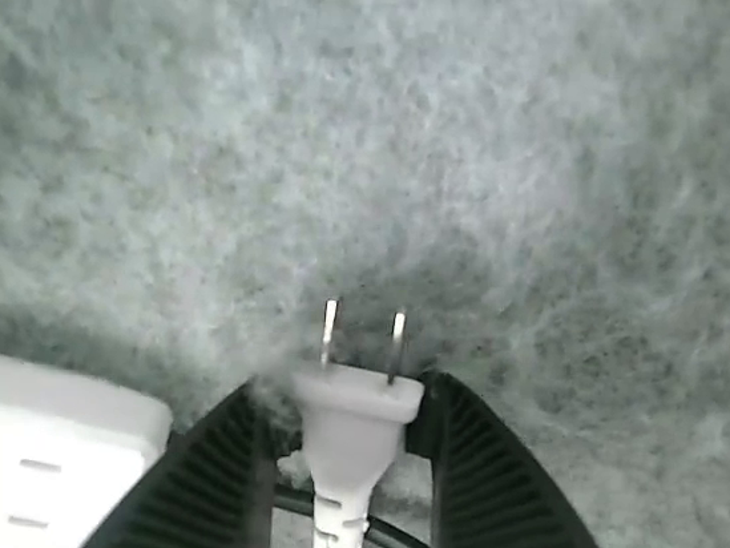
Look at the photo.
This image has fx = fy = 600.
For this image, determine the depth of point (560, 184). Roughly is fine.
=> Approx. 4 inches
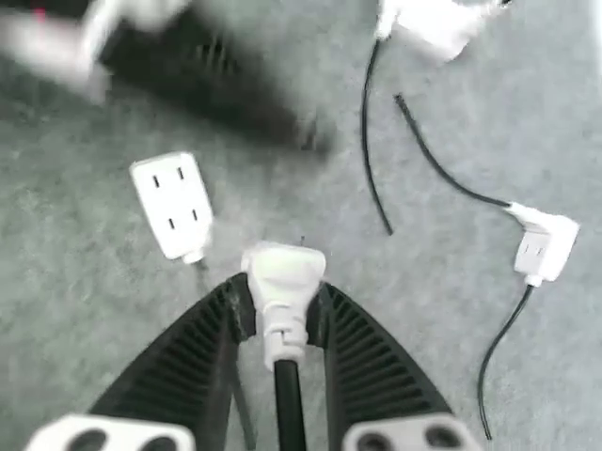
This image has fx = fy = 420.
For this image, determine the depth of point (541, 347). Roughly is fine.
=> Approx. 14 inches
